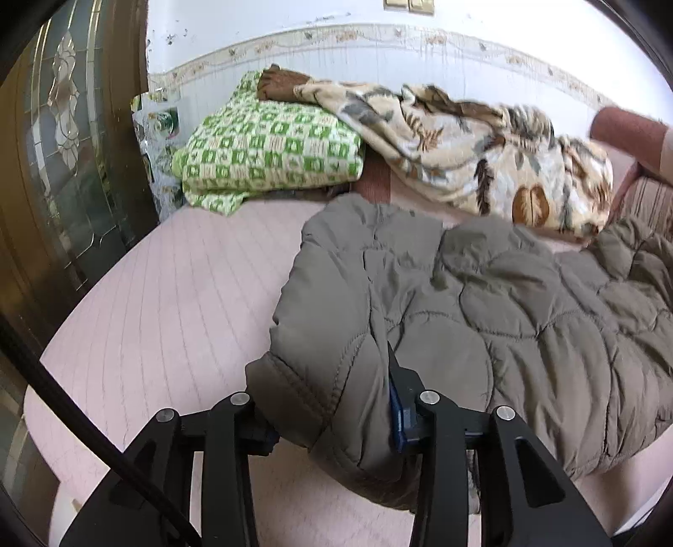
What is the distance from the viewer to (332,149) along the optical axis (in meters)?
0.491

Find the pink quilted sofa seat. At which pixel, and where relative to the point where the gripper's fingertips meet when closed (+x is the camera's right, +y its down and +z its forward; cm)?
(168,303), offset (-26.3, 0.1, 21.8)

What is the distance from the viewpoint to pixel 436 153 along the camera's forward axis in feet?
1.743

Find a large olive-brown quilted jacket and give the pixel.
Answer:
(505,303)

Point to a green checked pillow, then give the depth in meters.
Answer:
(269, 143), 0.510 meters

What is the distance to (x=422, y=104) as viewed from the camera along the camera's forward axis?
1.997ft

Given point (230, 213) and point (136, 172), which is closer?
point (230, 213)

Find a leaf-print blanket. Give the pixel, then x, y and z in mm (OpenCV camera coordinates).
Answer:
(463,143), at (319, -341, 523)

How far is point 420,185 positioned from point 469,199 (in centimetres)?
13.3

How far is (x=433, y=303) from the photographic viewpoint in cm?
17.5

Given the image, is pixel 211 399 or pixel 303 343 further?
pixel 211 399

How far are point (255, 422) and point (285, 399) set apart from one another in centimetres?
1.3

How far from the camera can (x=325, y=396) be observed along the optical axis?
0.260 feet

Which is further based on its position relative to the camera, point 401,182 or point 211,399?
point 401,182

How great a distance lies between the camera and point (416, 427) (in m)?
0.065

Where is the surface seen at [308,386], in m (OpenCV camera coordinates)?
(-0.009, 0.035, 0.081)

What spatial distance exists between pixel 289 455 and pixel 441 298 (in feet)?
0.592

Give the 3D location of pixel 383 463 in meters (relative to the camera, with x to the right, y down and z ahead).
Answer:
(0.017, 0.063, 0.072)

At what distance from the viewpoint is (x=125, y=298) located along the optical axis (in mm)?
357

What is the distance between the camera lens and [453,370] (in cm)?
13.8

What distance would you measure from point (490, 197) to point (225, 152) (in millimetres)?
662
